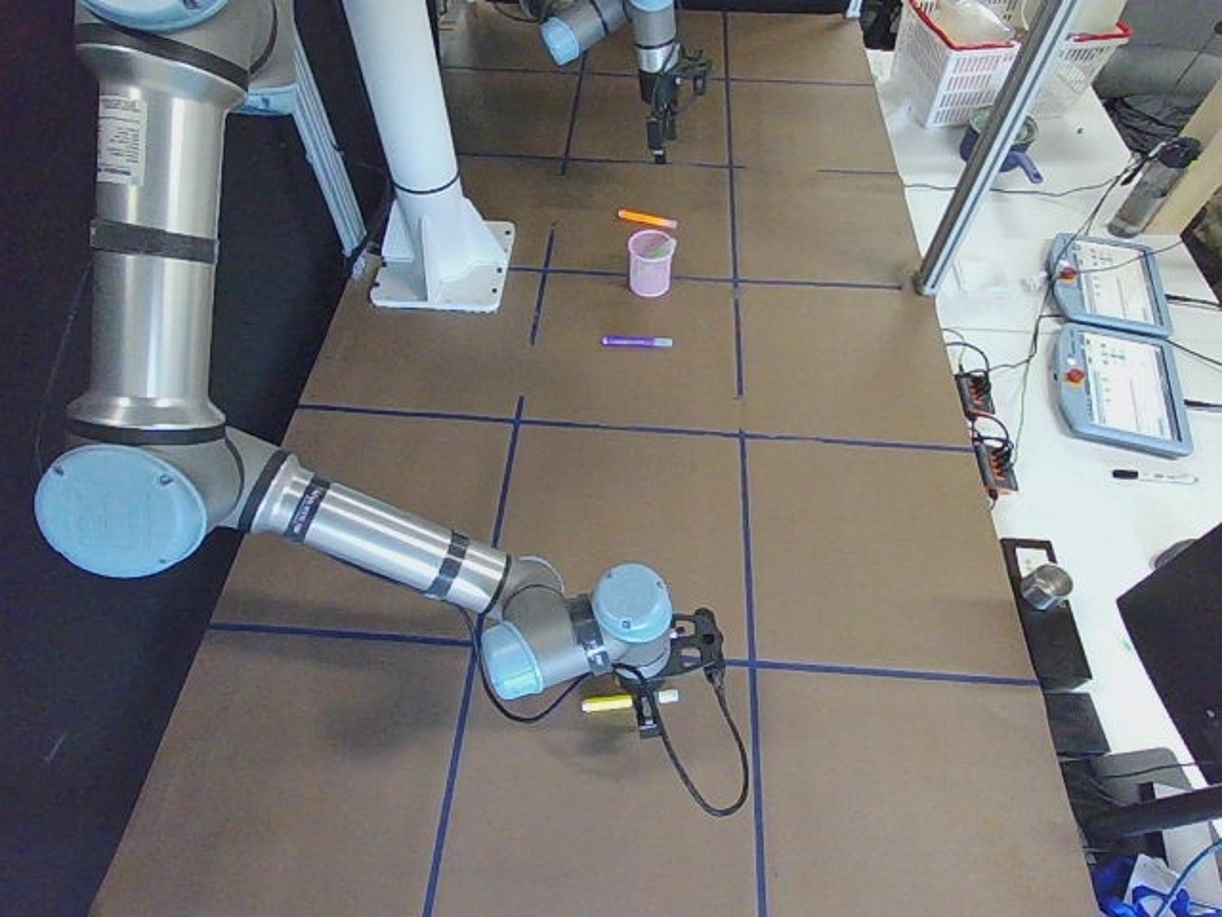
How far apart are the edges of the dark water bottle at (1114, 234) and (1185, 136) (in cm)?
23.6
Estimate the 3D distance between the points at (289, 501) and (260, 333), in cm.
70.1
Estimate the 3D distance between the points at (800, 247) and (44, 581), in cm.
141.2
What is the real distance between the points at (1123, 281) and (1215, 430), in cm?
61.3
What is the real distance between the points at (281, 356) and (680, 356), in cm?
79.2
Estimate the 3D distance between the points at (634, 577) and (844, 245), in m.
1.117
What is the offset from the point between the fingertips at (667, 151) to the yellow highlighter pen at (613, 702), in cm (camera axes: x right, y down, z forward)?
-11.1, 94.8, -45.8
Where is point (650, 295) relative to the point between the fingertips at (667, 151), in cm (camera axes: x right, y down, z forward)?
-3.4, 28.8, 0.9
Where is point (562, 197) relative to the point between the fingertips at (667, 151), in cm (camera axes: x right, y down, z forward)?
-22.6, 2.2, 19.9
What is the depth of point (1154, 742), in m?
1.043
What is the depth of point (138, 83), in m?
0.524
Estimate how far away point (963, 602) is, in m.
1.059
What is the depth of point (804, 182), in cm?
166.3
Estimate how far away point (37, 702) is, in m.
0.840
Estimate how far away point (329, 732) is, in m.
0.954
